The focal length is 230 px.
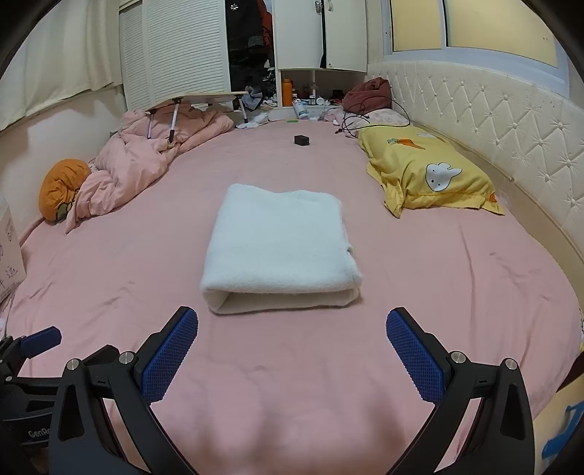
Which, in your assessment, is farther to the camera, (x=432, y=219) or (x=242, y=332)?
(x=432, y=219)

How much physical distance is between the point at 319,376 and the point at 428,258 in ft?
0.967

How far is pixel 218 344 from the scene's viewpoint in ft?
0.921

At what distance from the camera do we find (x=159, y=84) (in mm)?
1152

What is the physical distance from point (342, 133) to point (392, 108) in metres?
0.375

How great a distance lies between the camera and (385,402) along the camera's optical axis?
0.661 ft

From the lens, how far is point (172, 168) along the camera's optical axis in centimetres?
82.4

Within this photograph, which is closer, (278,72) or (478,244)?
(478,244)

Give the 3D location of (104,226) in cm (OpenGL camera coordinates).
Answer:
(-59.1, 6.1, -53.1)

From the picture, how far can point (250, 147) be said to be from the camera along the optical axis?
92.9 cm

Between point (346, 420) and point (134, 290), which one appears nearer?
point (346, 420)

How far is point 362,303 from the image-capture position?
321 millimetres

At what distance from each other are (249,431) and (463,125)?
1.033m

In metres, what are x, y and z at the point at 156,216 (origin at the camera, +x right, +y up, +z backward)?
(-0.372, 0.079, -0.542)

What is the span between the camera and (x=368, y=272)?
0.366 meters

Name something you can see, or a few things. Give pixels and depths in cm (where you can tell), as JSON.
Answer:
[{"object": "cardboard box", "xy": [9, 249]}, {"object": "yellow pillow", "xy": [427, 175], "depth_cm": 46.2}, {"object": "white fleece garment", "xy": [279, 252], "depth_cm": 32.1}, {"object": "pink duvet", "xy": [146, 161], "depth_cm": 69.4}]

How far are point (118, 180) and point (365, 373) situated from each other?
34.33 inches

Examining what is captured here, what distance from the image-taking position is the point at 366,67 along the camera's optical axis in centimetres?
118.1
